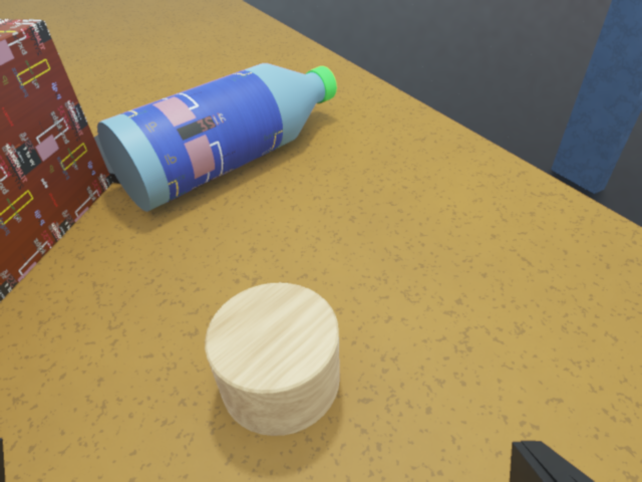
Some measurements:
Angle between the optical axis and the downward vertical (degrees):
48
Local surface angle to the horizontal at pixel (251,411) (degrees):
90
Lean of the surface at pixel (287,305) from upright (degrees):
90
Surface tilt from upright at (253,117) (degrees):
24
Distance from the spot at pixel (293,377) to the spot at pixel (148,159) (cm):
18.3
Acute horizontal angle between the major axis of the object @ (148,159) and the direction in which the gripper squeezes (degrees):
43
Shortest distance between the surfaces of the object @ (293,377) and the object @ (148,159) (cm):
12.4
